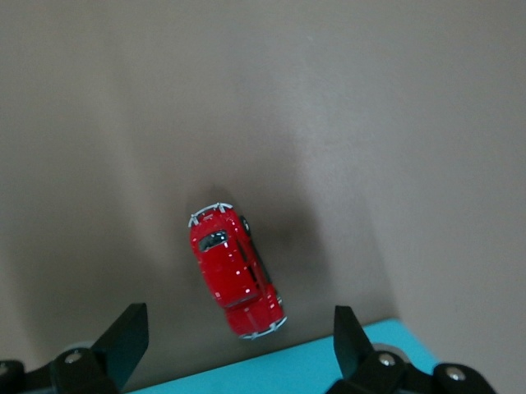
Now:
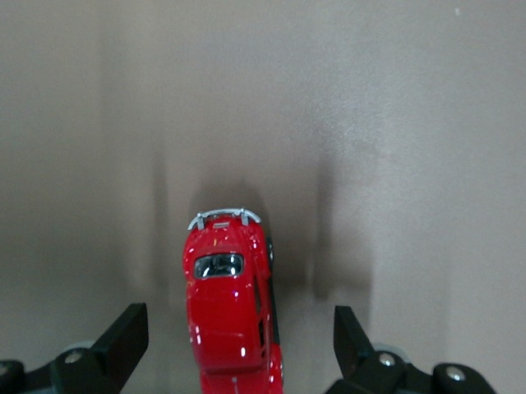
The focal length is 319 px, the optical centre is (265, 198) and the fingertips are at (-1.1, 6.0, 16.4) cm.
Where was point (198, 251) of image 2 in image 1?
[198, 237]
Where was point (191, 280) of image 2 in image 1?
[199, 255]
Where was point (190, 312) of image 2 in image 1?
[205, 272]
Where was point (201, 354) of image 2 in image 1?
[220, 298]
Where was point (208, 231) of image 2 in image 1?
[201, 224]
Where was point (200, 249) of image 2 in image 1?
[199, 236]
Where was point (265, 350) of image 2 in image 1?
[259, 284]
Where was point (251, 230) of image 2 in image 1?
[227, 214]
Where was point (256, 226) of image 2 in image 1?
[231, 211]
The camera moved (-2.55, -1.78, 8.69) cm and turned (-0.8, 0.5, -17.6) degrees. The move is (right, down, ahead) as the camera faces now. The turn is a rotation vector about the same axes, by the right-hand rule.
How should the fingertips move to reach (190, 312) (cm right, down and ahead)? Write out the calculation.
Same point in image 1: (205, 272)
Lens distortion: small
Corrected for the turn = (205, 272) rotated by (0.8, -0.5, 17.6) degrees = (183, 246)
Parallax in y = 246 - 312 = -66 px
Pixels from centre = 246 - 198 = 48 px
Depth = (focal length * move down - pixels from centre * move ahead) / parallax = (319 * (-1.78) - 48 * 8.69) / (-66) = (-567.82 - 417.12) / (-66) = -984.94 / (-66) = 14.9 cm
Right of the camera = (x - centre x) * depth / focal length = (190 - 265) * 14.9 / 319 = -3.5 cm
Down from the camera = (y - centre y) * depth / focal length = (312 - 198) * 14.9 / 319 = 5.3 cm
From the fingertips = (right, down, depth) - fingertips = (-3.5, 5.3, 14.9) - (-1.1, 6.0, 16.4) = (-2.4, -0.7, -1.5) cm
If I closed now, would that point be between the fingertips? maybe
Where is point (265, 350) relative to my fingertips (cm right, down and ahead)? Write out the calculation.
Same point in image 1: (259, 284)
Lens distortion: small
Corrected for the turn = (259, 284) rotated by (0.8, -0.5, 17.6) degrees = (231, 273)
Parallax in y = 273 - 350 = -77 px
Pixels from centre = 273 - 198 = 75 px
Depth = (focal length * move down - pixels from centre * move ahead) / parallax = (319 * (-1.78) - 75 * 8.69) / (-77) = (-567.82 - 651.75) / (-77) = -1219.57 / (-77) = 15.8 cm
Right of the camera = (x - centre x) * depth / focal length = (265 - 265) * 15.8 / 319 = 0.0 cm
Down from the camera = (y - centre y) * depth / focal length = (350 - 198) * 15.8 / 319 = 7.5 cm
From the fingertips = (right, down, depth) - fingertips = (0.0, 7.5, 15.8) - (-1.1, 6.0, 16.4) = (1.1, 1.5, -0.6) cm
If I closed now, would that point be between the fingertips? maybe
